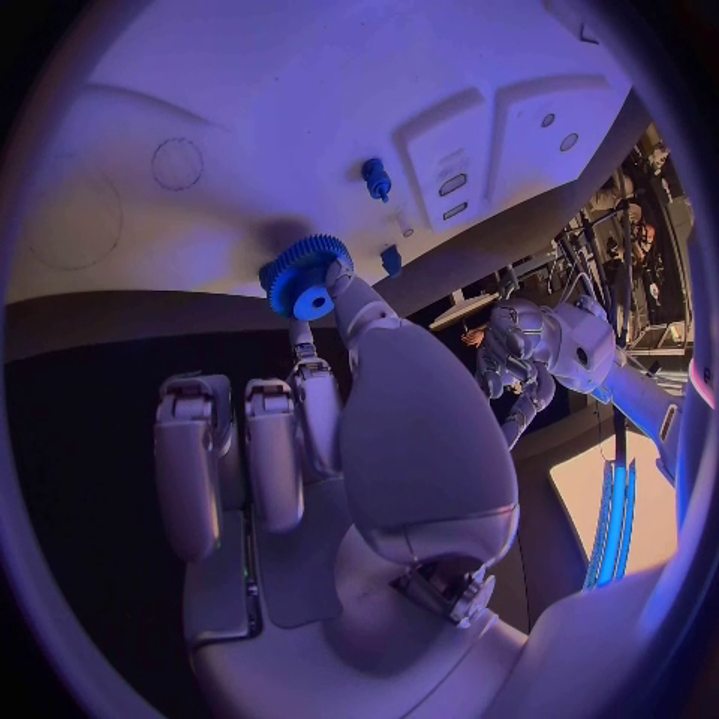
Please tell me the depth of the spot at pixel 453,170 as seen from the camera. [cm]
10.4 centimetres
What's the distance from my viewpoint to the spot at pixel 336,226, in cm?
13.9 centimetres
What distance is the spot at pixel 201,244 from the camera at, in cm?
9.4 centimetres
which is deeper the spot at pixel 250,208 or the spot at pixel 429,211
the spot at pixel 429,211
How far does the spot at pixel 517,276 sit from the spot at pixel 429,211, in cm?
132.0 centimetres
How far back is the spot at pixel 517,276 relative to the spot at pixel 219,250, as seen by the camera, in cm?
87.9 centimetres
